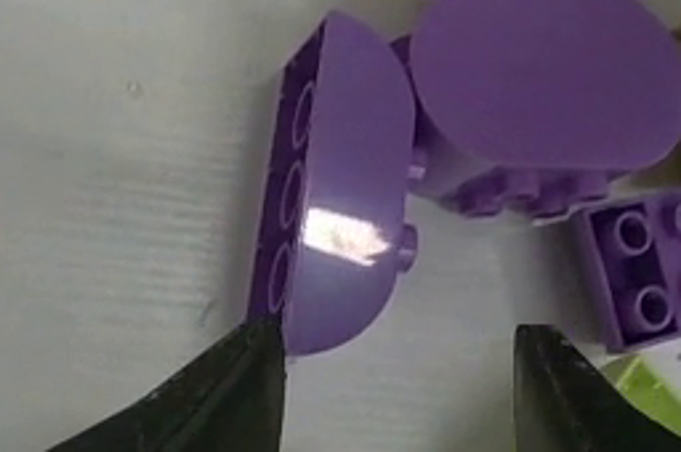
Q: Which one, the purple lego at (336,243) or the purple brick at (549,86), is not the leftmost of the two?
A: the purple brick
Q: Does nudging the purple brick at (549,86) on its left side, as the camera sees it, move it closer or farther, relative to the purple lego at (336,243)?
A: farther
